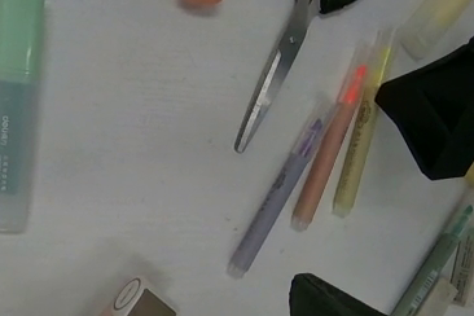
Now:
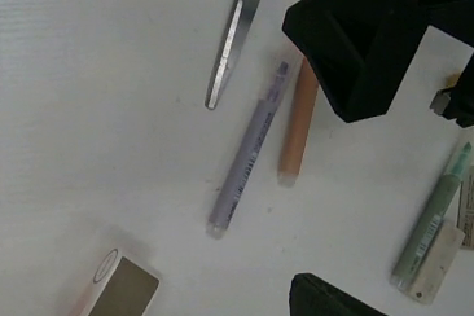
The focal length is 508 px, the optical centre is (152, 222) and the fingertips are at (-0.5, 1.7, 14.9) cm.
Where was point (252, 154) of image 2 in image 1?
[280, 204]
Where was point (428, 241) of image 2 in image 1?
[423, 294]
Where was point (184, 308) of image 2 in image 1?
out of view
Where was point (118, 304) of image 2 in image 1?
out of view
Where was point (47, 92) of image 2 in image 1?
[89, 122]
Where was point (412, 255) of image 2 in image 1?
[407, 306]
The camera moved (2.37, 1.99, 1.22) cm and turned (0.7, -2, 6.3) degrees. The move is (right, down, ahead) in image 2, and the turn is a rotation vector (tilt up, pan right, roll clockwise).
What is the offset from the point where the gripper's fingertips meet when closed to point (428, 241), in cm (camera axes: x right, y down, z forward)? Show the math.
Match in image 1: (423, 294)
Lens distortion: small
Without the rotation = (423, 294) rotated by (-0.7, 2, -6.3) degrees = (453, 270)
Shift in y = 270 − 241 = 29 px
Pixels from centre = 270 − 222 = 48 px
Depth = (focal length × move down − pixels from centre × move ahead) ÷ shift = (508 × 1.99 − 48 × 1.22) ÷ 29 = (1010.92 − 58.56) ÷ 29 = 952.36 ÷ 29 = 32.8 cm
Right of the camera ≈ 18.0 cm
Down from the camera ≈ 1.2 cm
Offset = (right, down, depth) − fingertips = (18.0, 1.2, 32.8) − (-0.5, 1.7, 14.9) = (18.5, -0.5, 17.9) cm
Between the fingers? no
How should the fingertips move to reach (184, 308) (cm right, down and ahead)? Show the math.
Match in image 1: out of view, so can't triangulate
Depth ≈ 29.0 cm
Right of the camera = (x − centre x) × depth ÷ focal length = (184 − 152) × 29.0 ÷ 508 = 1.8 cm
Down from the camera = (y − centre y) × depth ÷ focal length = (308 − 222) × 29.0 ÷ 508 = 4.9 cm
Offset = (right, down, depth) − fingertips = (1.8, 4.9, 29.0) − (-0.5, 1.7, 14.9) = (2.3, 3.2, 14.1) cm
Between the fingers? no
